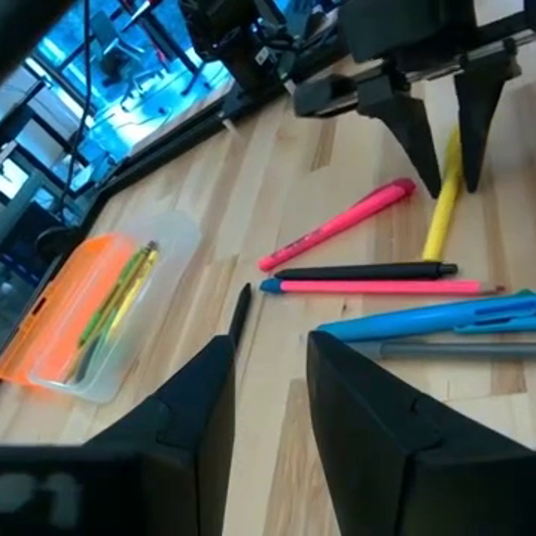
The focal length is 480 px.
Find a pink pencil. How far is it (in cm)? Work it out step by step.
Position in the image: (392, 192)
Edge pixels: (260, 265), (411, 181)
Size in pixels = sqrt((411 - 260)^2 + (265 - 181)^2) = 173 px
Physical size: about 13.4 cm
Distance from the camera = focal length * physical size / size in pixels = 480 * 13.4 / 173 = 37.2 cm
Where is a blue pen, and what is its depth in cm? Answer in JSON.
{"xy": [493, 314], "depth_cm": 23.6}
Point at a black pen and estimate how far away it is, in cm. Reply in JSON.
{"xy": [398, 270], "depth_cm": 29.9}
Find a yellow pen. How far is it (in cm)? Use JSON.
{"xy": [451, 206], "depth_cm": 31.2}
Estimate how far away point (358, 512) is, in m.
0.076
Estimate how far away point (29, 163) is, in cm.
369.6
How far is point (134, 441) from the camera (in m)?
0.061
